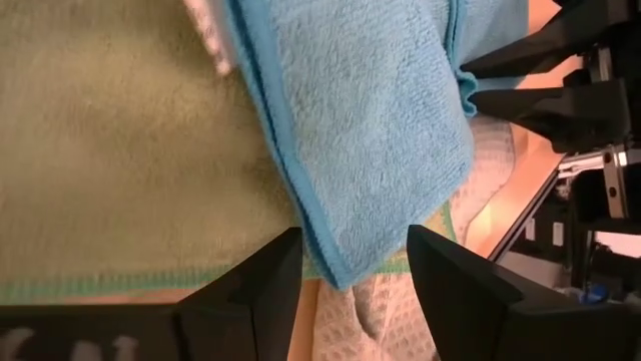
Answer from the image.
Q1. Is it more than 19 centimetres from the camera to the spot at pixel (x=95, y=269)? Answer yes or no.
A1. No

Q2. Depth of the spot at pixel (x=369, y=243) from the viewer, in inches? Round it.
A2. 5 inches

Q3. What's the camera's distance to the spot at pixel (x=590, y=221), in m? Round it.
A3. 0.20 metres

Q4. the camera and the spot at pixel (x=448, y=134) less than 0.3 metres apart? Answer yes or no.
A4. Yes

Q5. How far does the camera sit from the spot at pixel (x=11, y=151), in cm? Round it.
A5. 7 centimetres

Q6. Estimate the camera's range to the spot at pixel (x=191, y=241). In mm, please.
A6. 103 millimetres

